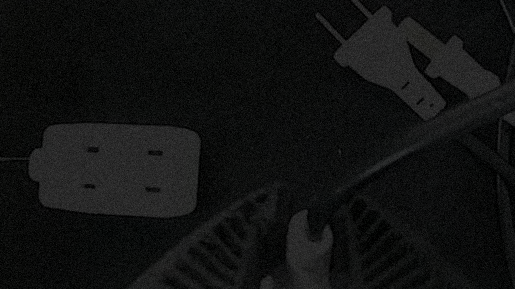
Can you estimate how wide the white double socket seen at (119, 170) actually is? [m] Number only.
0.029
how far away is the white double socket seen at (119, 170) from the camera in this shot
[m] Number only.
0.186
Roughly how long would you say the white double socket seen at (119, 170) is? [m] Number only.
0.055
